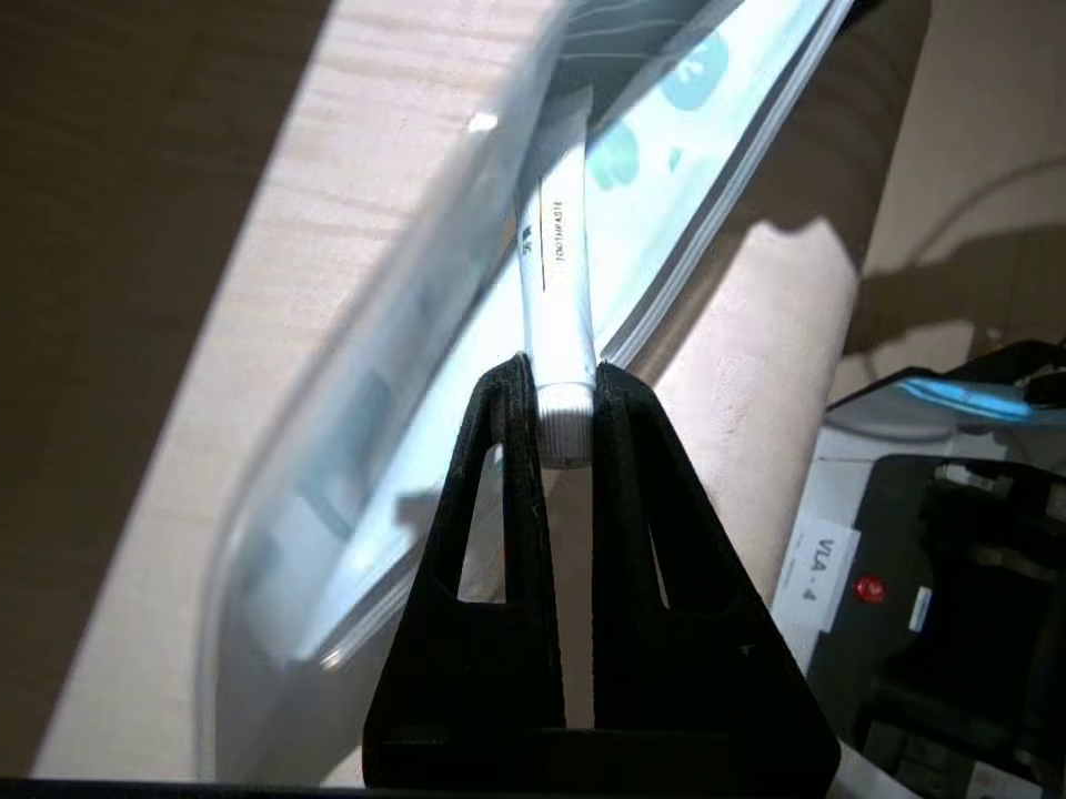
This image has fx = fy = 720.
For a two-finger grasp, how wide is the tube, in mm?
12
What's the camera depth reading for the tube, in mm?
128
